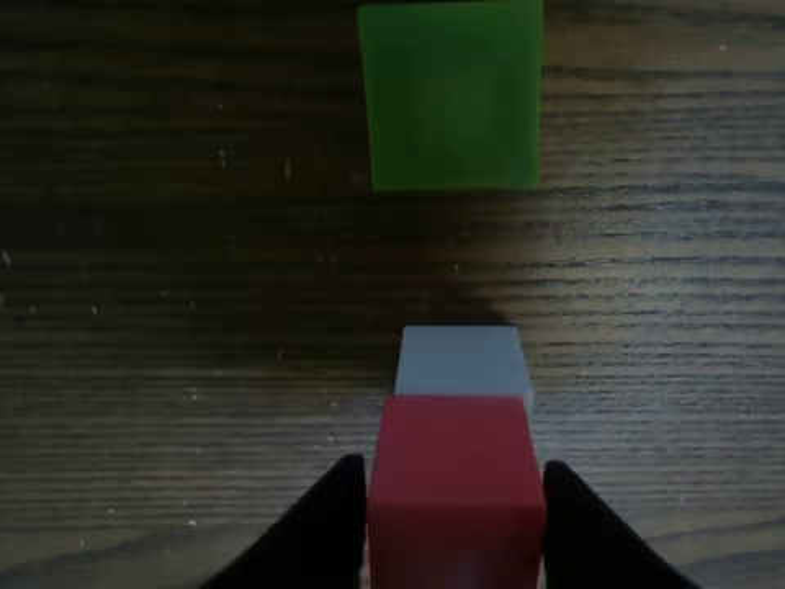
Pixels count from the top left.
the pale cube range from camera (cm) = 10.7
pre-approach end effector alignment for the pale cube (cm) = right 0.1, up 1.5
